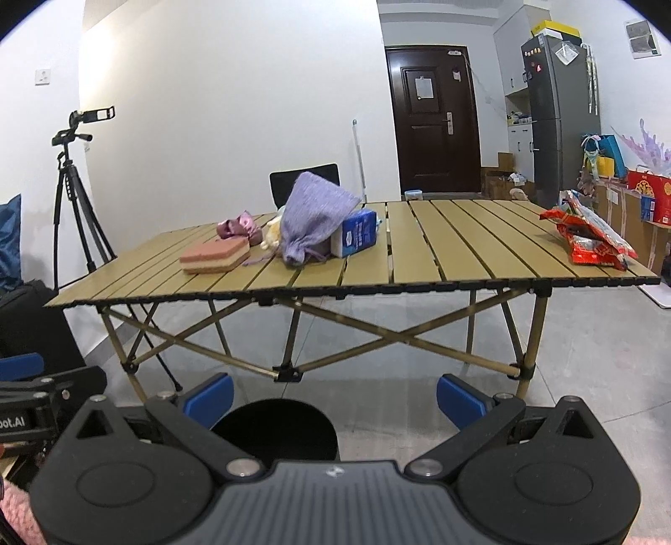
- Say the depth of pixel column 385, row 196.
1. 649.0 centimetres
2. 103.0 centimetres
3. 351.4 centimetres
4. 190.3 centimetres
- 4
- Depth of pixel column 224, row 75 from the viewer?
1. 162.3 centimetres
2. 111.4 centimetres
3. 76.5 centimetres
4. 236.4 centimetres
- 1
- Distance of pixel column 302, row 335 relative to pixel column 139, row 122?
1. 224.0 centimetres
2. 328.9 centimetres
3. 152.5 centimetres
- 1
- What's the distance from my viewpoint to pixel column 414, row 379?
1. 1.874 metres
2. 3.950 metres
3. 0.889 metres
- 3
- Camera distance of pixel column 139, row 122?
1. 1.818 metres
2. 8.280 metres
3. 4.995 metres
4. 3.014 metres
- 1
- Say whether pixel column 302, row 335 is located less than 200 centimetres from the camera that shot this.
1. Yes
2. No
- 1
